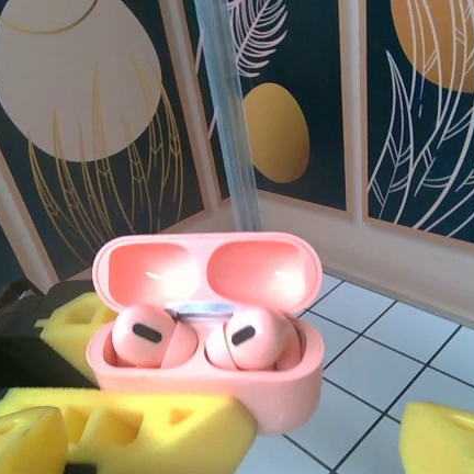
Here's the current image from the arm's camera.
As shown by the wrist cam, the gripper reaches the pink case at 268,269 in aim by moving up.
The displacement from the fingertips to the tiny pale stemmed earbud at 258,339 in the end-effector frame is 0.2 inches to the right, 0.5 inches up and 0.5 inches forward.
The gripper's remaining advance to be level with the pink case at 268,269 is 1.3 inches.
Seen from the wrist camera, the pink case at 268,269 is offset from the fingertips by 0.4 inches to the right.
